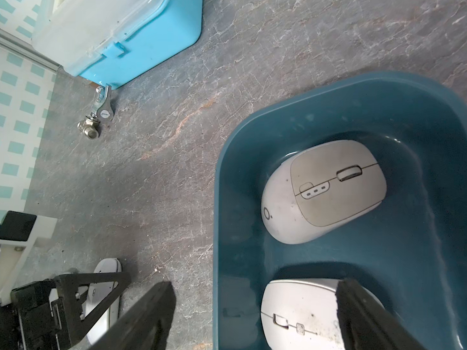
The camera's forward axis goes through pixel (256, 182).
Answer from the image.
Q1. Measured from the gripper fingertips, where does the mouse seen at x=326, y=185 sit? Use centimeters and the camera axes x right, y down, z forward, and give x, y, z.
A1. 5.3, -4.4, 6.5

